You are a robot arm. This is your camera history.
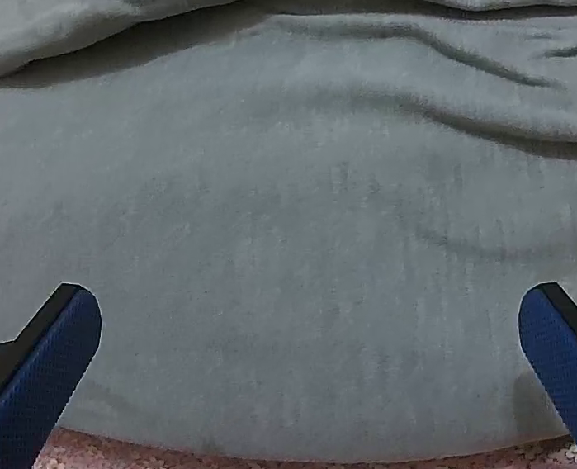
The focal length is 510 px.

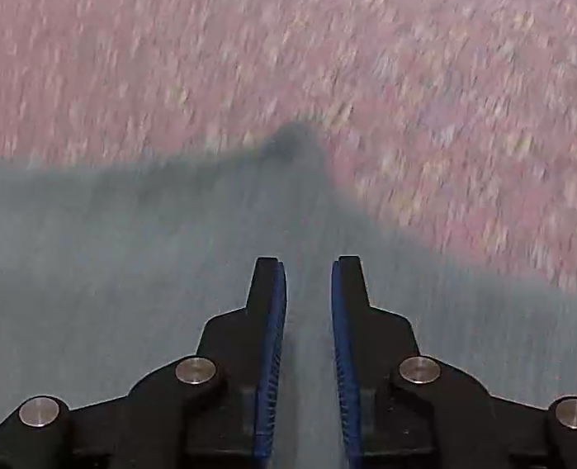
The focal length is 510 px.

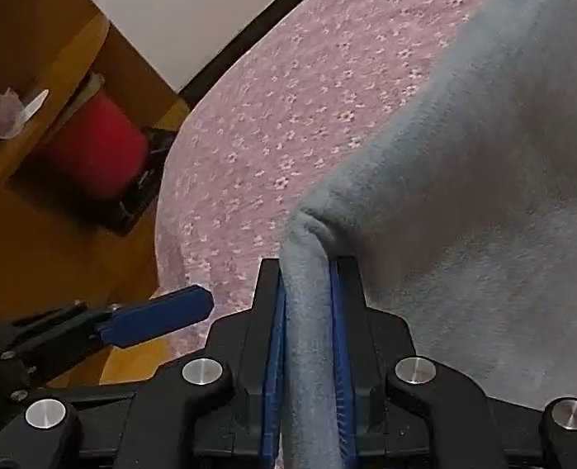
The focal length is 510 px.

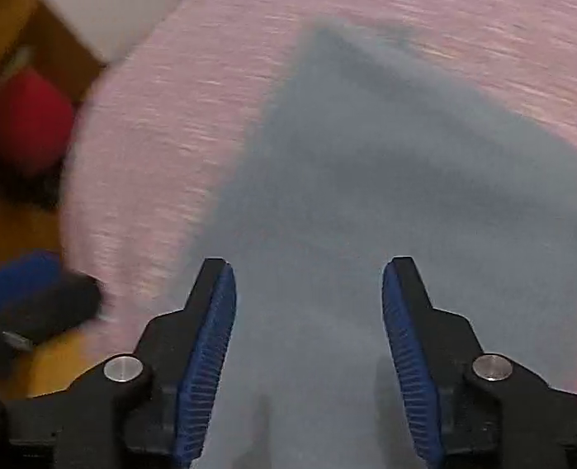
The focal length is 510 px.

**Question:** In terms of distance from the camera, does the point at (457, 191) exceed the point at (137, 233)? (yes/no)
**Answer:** no

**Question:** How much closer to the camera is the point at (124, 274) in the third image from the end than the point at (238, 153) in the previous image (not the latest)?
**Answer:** 24.1 cm

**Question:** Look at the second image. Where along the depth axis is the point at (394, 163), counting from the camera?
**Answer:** 18.0 cm

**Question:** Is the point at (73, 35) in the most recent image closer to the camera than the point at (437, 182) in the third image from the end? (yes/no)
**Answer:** no

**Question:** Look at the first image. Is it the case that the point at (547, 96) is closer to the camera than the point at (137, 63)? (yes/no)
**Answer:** yes

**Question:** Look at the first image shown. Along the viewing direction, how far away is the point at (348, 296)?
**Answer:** 17.2 cm

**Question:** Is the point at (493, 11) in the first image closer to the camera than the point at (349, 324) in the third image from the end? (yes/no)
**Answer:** no

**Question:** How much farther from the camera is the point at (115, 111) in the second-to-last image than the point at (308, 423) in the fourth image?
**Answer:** 94.1 cm

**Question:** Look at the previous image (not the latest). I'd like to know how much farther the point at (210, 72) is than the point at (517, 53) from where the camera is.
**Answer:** 148.0 cm

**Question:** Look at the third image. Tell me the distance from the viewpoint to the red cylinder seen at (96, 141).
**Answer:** 109.5 cm

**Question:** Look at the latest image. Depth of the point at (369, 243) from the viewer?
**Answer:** 22.6 cm

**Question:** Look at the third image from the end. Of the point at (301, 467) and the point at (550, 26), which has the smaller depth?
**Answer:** the point at (301, 467)

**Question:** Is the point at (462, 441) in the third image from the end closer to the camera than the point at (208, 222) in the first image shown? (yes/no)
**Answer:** yes

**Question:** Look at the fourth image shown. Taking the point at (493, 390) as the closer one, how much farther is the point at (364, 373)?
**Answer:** 12.4 cm

